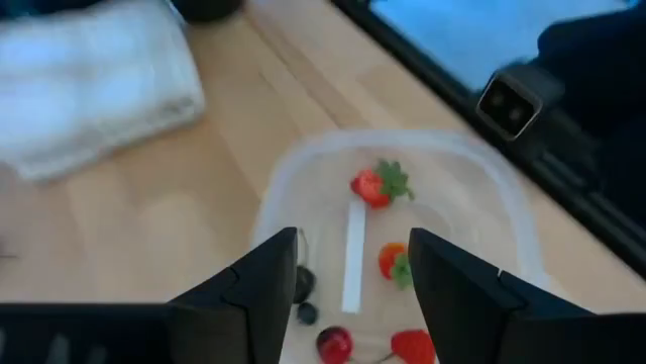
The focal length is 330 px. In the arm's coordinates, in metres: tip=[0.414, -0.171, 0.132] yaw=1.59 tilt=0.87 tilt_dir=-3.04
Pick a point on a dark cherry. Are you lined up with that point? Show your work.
Dark cherry: pixel (333, 342)
Going straight down, the gripper lands at: (361, 308)
Error right in the picture ≈ -0.018 m
Error up in the picture ≈ -0.022 m
Picture right, in the arm's axes = (cos(yaw), sin(yaw)) = (cos(1.59), sin(1.59)) = (-0.019, 1.000)
Picture up, in the arm's axes = (-sin(yaw), cos(yaw)) = (-1.000, -0.019)
Move = error right * picture right + error up * picture up = -0.018 * (-0.019, 1.000) + (-0.022) * (-1.000, -0.019) = (0.022, -0.018) m
Goal = tip + move = (0.414, -0.171) + (0.022, -0.018) = (0.436, -0.189) m
Distance to move = sqrt(0.022^2 + (-0.018)^2) = 0.028 m
Lined up (within 0.02 m)? 0.028 >= 0.02, so no
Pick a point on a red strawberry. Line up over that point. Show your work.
Red strawberry: pixel (372, 187)
Going straight down, the gripper lands at: (361, 308)
Error right in the picture ≈ 0.013 m
Error up in the picture ≈ 0.080 m
Picture right, in the arm's axes = (cos(yaw), sin(yaw)) = (cos(1.59), sin(1.59)) = (-0.019, 1.000)
Picture up, in the arm's axes = (-sin(yaw), cos(yaw)) = (-1.000, -0.019)
Move = error right * picture right + error up * picture up = 0.013 * (-0.019, 1.000) + 0.080 * (-1.000, -0.019) = (-0.080, 0.011) m
Goal = tip + move = (0.414, -0.171) + (-0.080, 0.011) = (0.334, -0.160) m
Distance to move = sqrt((-0.080)^2 + 0.011^2) = 0.081 m
Already lined up (within 0.02 m)? 0.081 >= 0.02, so no
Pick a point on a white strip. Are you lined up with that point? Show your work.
White strip: pixel (352, 252)
Going straight down, the gripper lands at: (361, 308)
Error right in the picture ≈ -0.004 m
Error up in the picture ≈ 0.038 m
Picture right, in the arm's axes = (cos(yaw), sin(yaw)) = (cos(1.59), sin(1.59)) = (-0.019, 1.000)
Picture up, in the arm's axes = (-sin(yaw), cos(yaw)) = (-1.000, -0.019)
Move = error right * picture right + error up * picture up = -0.004 * (-0.019, 1.000) + 0.038 * (-1.000, -0.019) = (-0.038, -0.005) m
Goal = tip + move = (0.414, -0.171) + (-0.038, -0.005) = (0.376, -0.176) m
Distance to move = sqrt((-0.038)^2 + (-0.005)^2) = 0.038 m
Lined up (within 0.02 m)? 0.038 >= 0.02, so no
